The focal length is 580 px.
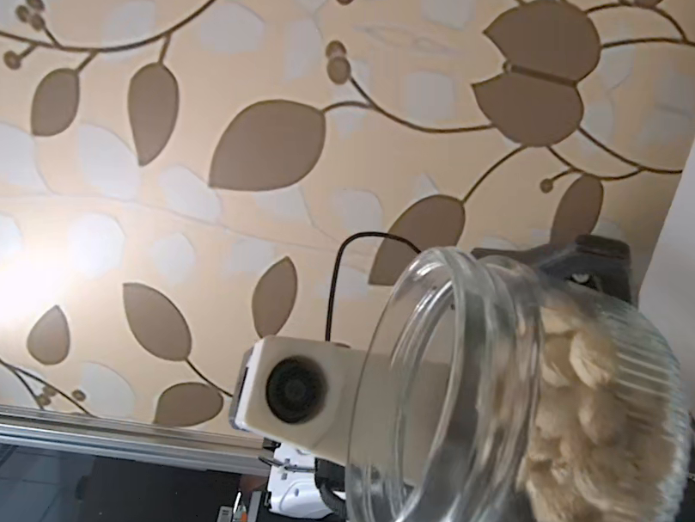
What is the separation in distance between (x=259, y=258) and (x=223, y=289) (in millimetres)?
66

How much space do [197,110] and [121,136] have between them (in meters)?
0.096

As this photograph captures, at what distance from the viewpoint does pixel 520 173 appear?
70.2 cm

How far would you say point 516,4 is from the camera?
0.634 m

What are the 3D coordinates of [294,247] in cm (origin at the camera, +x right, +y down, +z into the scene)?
(-6.2, -1.6, 76.8)

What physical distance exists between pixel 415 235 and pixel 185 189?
0.953ft

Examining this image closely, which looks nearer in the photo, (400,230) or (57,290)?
(400,230)

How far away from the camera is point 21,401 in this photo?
894 mm

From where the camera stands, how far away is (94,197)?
0.769m

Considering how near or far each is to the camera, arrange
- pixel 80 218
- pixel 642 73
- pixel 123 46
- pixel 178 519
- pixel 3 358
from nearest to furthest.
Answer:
pixel 642 73 < pixel 123 46 < pixel 80 218 < pixel 3 358 < pixel 178 519

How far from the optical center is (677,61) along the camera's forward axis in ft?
2.081

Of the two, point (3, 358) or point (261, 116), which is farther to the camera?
point (3, 358)

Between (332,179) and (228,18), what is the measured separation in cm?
20.0

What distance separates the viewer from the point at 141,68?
70.5 cm

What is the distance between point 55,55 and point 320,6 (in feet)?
0.992

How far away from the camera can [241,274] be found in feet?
2.593

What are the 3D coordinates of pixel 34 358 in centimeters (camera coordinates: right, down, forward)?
(-42.0, 12.7, 86.6)

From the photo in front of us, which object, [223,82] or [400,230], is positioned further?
[400,230]

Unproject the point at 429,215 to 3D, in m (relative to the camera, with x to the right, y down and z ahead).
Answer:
(0.110, -0.054, 0.734)

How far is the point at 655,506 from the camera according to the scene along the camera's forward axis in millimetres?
124

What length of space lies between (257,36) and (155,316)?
37.3cm

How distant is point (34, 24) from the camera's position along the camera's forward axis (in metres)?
0.700

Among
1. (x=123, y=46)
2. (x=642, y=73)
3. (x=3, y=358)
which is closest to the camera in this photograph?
(x=642, y=73)
